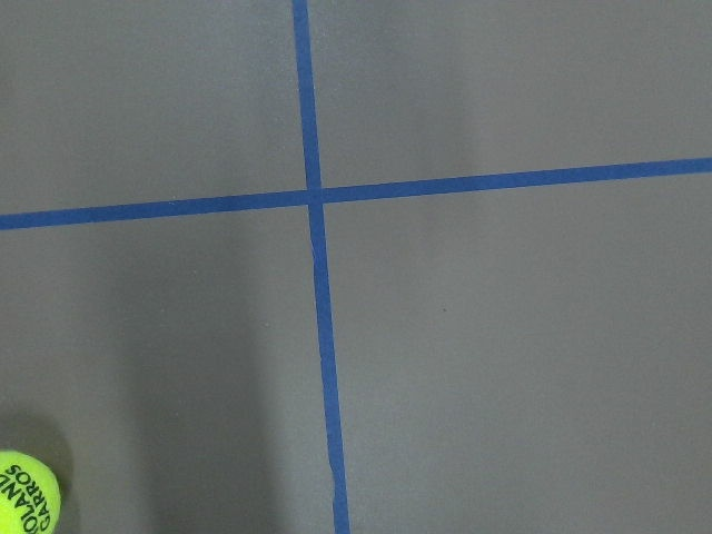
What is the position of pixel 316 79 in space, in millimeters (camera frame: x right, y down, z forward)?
(-27, -125, 344)

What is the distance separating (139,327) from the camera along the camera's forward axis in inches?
13.45

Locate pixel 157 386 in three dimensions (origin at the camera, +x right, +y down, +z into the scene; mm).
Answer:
(-133, 81, 342)

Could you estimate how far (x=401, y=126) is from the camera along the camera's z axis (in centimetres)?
34.6

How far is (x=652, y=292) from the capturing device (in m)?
0.35

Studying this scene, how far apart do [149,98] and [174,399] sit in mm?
201

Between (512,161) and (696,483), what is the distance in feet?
0.85

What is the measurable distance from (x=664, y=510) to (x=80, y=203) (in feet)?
1.48

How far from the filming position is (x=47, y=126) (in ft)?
1.11

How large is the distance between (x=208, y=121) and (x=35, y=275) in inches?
6.04

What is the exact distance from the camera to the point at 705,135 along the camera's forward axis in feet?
1.16

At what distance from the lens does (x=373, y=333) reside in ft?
1.14

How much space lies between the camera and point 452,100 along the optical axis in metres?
0.35

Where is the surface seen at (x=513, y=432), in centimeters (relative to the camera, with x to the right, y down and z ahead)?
(10.7, 11.4, 35.1)

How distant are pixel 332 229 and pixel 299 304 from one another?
0.179ft

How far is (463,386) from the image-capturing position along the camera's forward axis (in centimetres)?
34.9

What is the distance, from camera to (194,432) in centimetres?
34.3

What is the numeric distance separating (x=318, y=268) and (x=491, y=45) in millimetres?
191
